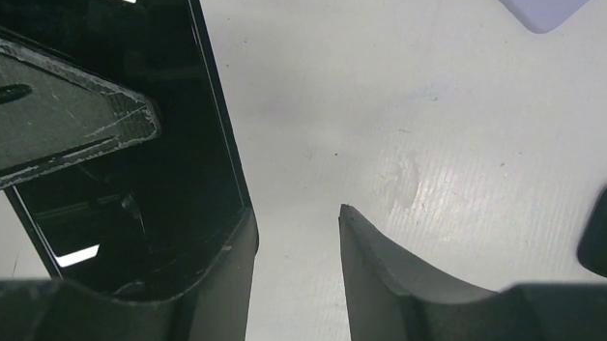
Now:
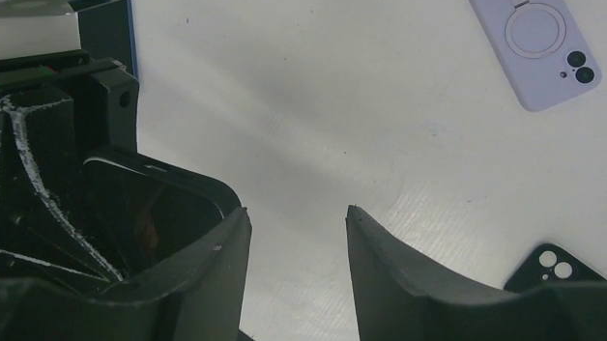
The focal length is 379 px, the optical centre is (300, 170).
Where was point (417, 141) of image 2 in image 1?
[417, 113]
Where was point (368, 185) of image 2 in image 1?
[377, 185]
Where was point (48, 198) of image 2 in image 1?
moved
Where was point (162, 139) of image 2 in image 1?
hidden
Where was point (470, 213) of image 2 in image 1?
[508, 179]
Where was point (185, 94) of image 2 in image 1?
hidden
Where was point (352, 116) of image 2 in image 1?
[330, 108]
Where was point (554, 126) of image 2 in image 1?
[575, 41]
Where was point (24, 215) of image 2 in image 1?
moved
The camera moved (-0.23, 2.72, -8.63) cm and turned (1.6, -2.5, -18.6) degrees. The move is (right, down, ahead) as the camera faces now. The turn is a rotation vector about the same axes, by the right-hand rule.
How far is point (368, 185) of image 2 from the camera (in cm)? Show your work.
Same point in image 1: (377, 185)
Lens distortion: small
Corrected for the turn = (377, 185) rotated by (-1.6, 2.5, 18.6) degrees = (384, 222)
Shift in y = 222 - 185 = 37 px
Pixels from centre = 222 - 170 = 52 px
Depth = (focal length * move down - pixels from centre * move ahead) / shift = (379 * 2.72 - 52 * (-8.63)) / 37 = (1030.88 - (-448.76)) / 37 = 1479.64 / 37 = 40.0 cm
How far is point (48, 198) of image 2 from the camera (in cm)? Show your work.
Same point in image 1: it moved, so can't triangulate
Estimated depth ≈ 14.3 cm
